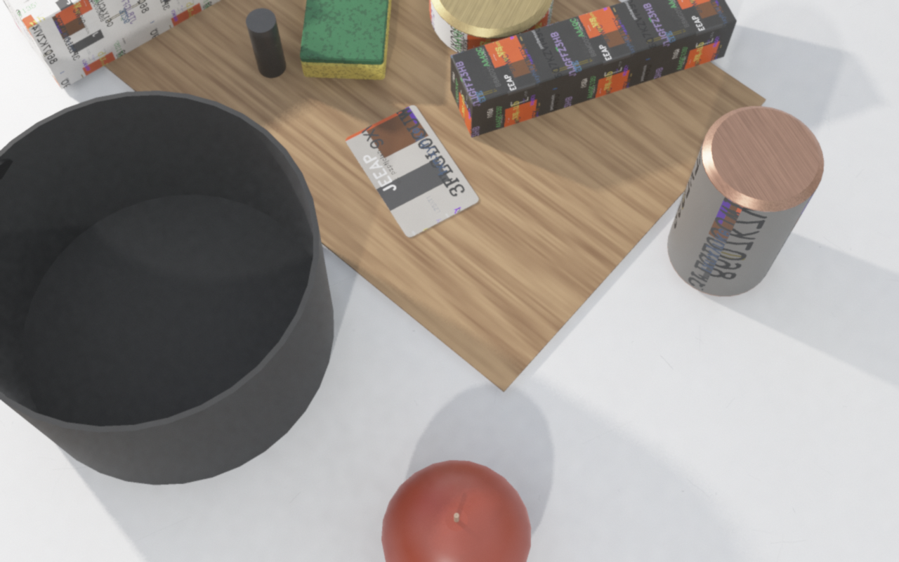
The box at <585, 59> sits 745 millimetres from the camera.
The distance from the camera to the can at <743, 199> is 616 millimetres.
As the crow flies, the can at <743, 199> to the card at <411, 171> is 232 millimetres.
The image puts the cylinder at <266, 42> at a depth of 753 millimetres.
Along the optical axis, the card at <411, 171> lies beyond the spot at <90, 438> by 174 millimetres.
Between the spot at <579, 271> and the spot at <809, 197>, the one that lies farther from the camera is the spot at <579, 271>.
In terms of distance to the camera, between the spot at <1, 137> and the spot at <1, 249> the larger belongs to the spot at <1, 137>.
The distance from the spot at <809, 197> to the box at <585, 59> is 190 millimetres.
